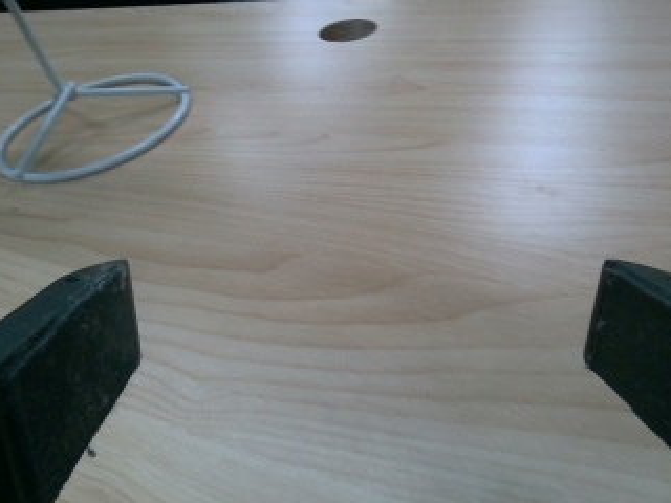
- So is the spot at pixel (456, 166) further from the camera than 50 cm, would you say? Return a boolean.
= False
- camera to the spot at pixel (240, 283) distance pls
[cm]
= 20
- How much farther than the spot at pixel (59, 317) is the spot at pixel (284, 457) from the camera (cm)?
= 8
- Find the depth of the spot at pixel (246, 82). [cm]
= 33
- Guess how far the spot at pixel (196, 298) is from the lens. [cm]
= 19
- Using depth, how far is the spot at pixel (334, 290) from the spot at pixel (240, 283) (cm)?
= 4
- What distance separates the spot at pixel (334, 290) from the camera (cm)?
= 19
